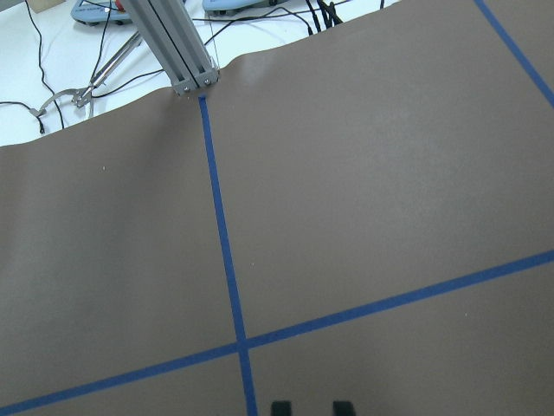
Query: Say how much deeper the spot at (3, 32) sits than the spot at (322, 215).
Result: Approx. 61.9 centimeters
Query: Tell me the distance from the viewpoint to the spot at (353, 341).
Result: Approx. 38.0 centimeters
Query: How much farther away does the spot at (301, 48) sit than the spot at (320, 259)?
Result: Approx. 15.7 centimeters
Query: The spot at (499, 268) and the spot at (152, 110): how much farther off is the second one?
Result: Approx. 22.9 centimeters
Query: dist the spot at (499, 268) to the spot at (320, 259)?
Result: Approx. 17.0 centimeters
